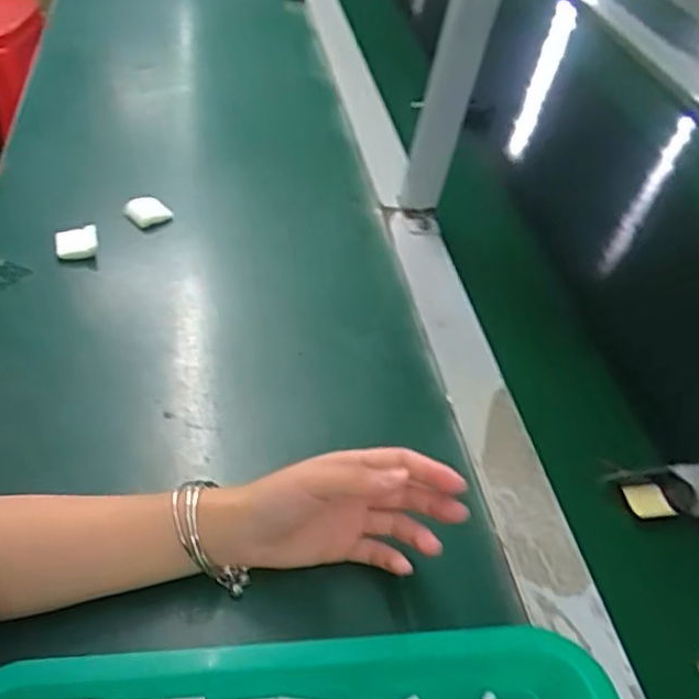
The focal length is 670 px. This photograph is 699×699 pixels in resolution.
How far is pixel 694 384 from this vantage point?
100.7cm

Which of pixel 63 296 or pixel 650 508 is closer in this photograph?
pixel 650 508

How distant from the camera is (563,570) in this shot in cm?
43.5

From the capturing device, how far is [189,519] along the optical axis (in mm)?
364

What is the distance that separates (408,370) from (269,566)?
238 millimetres

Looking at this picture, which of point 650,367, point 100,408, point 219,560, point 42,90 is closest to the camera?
point 219,560

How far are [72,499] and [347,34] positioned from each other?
4.117 ft

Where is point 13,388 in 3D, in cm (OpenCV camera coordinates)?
(-24.9, 2.7, 46.0)

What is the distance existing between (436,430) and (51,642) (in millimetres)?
317

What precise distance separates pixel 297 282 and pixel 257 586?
362 mm

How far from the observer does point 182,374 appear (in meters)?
0.50

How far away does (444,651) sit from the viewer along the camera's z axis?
0.34 metres

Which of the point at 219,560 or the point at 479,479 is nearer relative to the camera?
the point at 219,560

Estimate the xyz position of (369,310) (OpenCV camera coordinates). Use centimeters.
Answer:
(1.1, -2.9, 63.3)

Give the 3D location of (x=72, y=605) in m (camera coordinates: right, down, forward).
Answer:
(-0.157, 0.145, 0.338)

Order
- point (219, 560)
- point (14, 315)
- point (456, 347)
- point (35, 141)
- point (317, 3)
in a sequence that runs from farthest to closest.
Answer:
point (317, 3)
point (35, 141)
point (456, 347)
point (14, 315)
point (219, 560)

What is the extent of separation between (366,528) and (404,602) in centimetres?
5.0

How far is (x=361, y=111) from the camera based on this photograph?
5.041 ft

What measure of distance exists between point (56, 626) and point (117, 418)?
0.17m

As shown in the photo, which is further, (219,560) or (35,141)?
(35,141)

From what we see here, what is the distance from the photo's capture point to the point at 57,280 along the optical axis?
1.854ft

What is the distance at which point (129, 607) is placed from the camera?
0.35m

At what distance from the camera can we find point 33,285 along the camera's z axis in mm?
558
